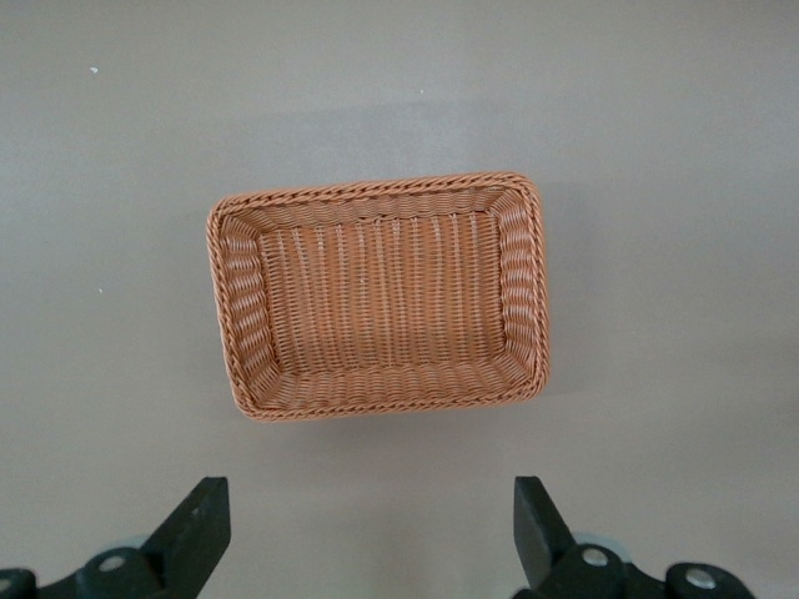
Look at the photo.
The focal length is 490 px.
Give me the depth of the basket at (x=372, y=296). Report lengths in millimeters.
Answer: 557mm.
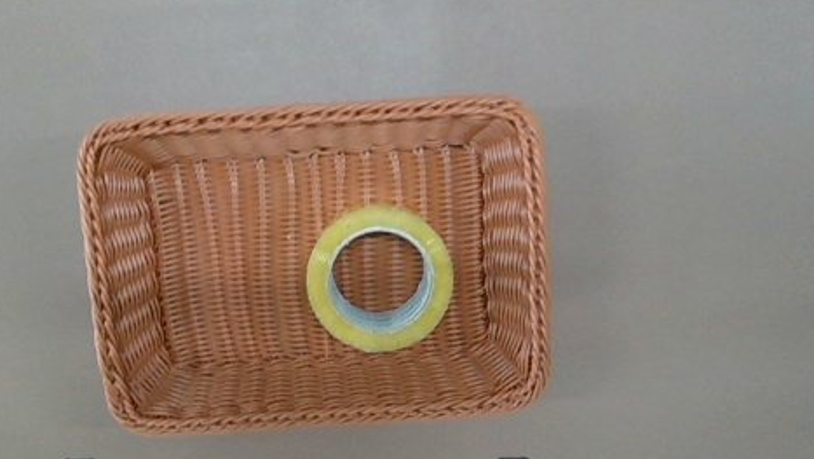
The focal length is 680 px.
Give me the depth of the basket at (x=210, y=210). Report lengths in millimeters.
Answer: 551mm.
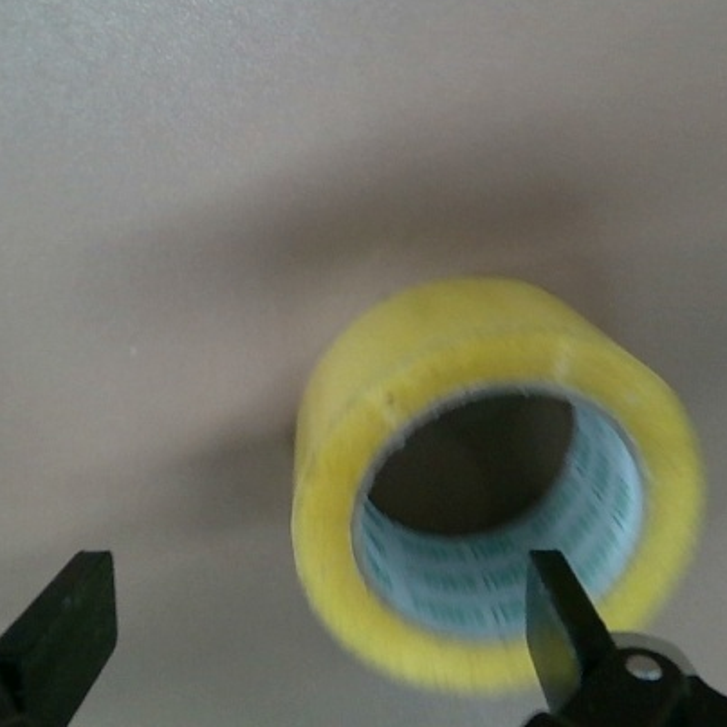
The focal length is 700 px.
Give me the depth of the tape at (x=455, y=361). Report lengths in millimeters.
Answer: 155mm.
